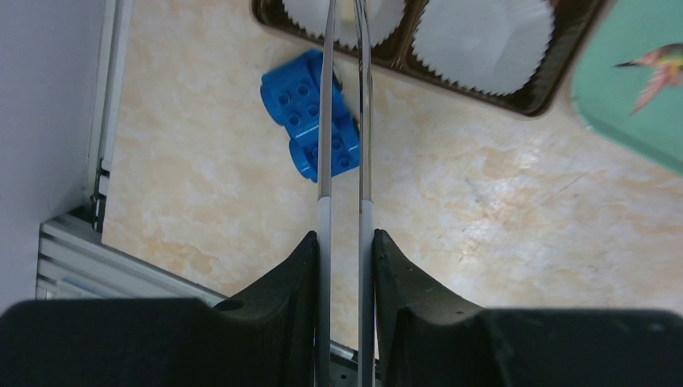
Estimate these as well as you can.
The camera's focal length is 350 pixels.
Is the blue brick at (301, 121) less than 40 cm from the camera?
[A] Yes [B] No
[A] Yes
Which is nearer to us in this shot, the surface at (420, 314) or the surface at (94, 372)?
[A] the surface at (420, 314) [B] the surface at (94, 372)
[B] the surface at (94, 372)
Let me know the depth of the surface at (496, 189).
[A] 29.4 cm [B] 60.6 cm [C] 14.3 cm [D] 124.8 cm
[A] 29.4 cm
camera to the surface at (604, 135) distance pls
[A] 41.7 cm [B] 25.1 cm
[B] 25.1 cm
